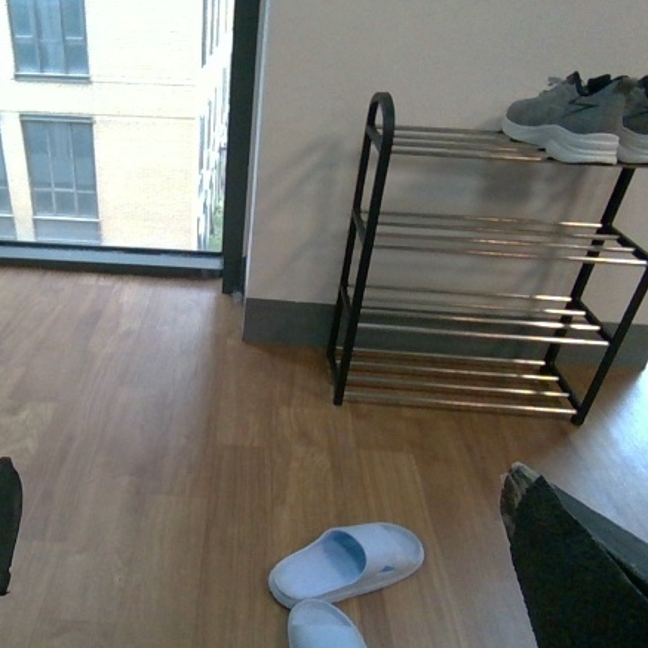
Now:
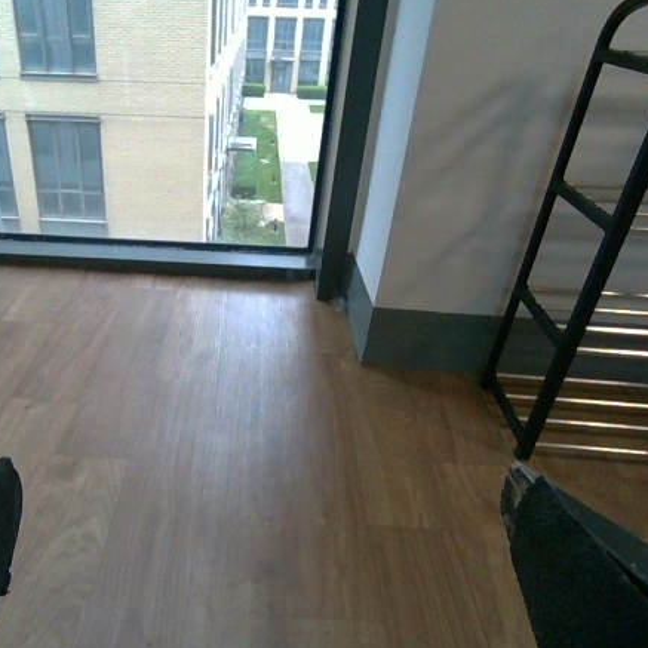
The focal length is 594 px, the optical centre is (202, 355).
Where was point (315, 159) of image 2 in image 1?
hidden
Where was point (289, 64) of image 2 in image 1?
hidden
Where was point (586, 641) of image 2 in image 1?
on the gripper
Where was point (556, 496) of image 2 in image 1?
on the gripper
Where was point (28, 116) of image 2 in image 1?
[22, 116]
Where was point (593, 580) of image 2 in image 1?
on the gripper
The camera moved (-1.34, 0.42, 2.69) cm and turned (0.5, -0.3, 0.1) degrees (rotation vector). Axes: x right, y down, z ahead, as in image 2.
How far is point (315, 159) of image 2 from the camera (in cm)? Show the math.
In image 1: hidden, so can't triangulate
Depth: about 132.3 cm
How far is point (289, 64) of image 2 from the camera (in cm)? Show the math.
In image 1: hidden, so can't triangulate
Depth: about 123.2 cm
